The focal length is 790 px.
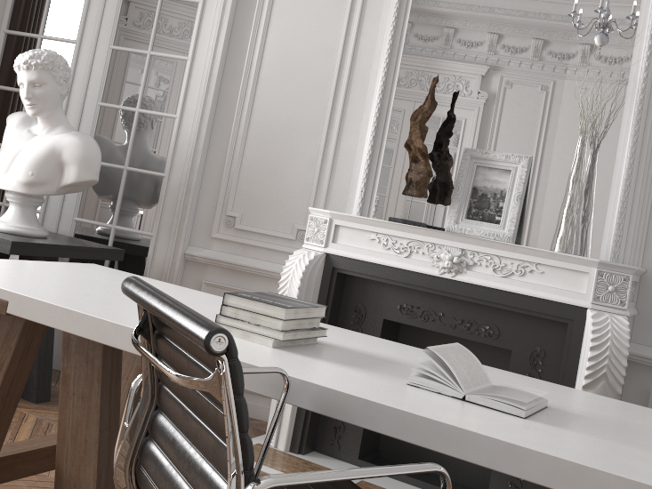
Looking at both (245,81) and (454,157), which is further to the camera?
(245,81)

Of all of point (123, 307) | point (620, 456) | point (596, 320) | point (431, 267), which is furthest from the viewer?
point (431, 267)

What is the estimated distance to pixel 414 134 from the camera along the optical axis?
376 cm

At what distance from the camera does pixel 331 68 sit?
13.8 feet

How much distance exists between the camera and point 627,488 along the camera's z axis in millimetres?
1429

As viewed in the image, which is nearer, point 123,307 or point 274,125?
point 123,307

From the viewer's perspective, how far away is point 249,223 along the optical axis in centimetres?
429

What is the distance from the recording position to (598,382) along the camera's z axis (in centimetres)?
312

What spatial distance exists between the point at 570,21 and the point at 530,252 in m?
1.19

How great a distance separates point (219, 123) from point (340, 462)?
189 centimetres

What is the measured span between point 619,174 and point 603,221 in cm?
22

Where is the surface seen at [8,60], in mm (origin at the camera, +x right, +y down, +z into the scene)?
(-1870, -1083, 4504)

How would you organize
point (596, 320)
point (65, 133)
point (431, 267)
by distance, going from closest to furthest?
point (596, 320) → point (431, 267) → point (65, 133)

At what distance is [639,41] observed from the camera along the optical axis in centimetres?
355

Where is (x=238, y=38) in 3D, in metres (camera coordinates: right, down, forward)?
(-0.49, -1.15, 4.31)

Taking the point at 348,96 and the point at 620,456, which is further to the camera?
the point at 348,96

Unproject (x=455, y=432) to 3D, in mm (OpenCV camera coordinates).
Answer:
(250, 359, 1566)

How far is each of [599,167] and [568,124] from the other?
0.24 metres

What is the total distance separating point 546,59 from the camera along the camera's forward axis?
3.73 meters

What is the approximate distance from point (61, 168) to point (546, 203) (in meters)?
2.32

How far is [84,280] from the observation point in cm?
260

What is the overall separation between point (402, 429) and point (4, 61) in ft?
12.5

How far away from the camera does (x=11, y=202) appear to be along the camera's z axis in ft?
12.4
